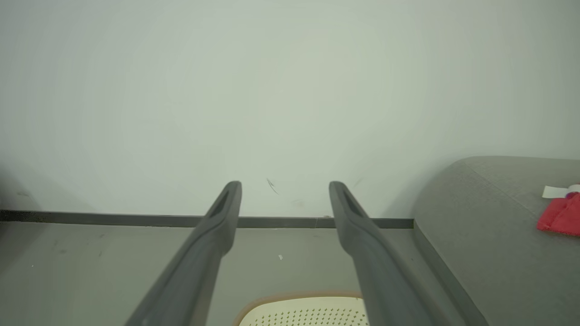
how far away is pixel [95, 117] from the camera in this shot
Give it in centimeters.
52.1cm
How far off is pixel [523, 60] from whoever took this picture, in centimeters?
48.8cm
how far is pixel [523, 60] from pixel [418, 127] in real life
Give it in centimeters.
27.7cm
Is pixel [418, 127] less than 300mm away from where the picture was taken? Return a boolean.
false
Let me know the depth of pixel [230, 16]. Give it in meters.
0.430m
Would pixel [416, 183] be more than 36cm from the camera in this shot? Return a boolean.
true
